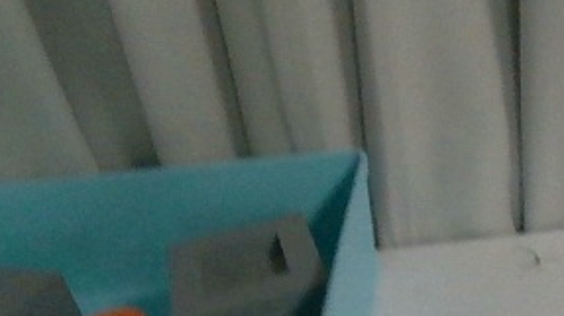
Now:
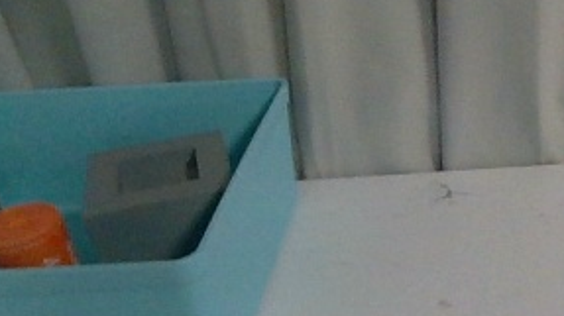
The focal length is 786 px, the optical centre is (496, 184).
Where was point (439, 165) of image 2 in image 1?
[520, 226]
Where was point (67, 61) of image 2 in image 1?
[134, 142]
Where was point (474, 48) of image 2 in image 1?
[561, 106]
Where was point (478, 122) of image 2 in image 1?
out of view
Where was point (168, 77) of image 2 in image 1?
[239, 153]
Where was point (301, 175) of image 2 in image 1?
[378, 244]
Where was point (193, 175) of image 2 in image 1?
[280, 267]
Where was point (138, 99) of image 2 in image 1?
[211, 179]
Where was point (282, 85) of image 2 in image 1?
[361, 158]
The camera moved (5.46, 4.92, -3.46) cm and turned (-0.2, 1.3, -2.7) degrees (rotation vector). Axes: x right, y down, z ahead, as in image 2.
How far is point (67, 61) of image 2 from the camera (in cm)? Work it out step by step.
Same point in image 1: (134, 142)
Lens distortion: small
With the camera's turn undone = (134, 142) rotated by (0.2, -1.3, 2.7) degrees = (115, 121)
Shift in y = 121 - 61 = 60 px
Pixels from centre = 121 - 184 = -63 px
Depth = (focal length · move down - pixels from centre · move ahead) / shift = (786 · 4.92 - (-63) · (-3.46)) / 60 = (3867.12 - 217.98) / 60 = 3649.14 / 60 = 60.8 cm
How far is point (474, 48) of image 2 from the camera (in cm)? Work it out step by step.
Same point in image 1: (561, 106)
Lens distortion: small
With the camera's turn undone = (561, 106) rotated by (0.2, -1.3, 2.7) degrees = (547, 106)
Shift in x = 547 - 474 = 73 px
Pixels from centre = 547 - 496 = 51 px
Depth = (focal length · move right - pixels from centre · move ahead) / shift = (786 · 5.46 - 51 · (-3.46)) / 73 = (4291.56 - (-176.46)) / 73 = 4468.02 / 73 = 61.2 cm
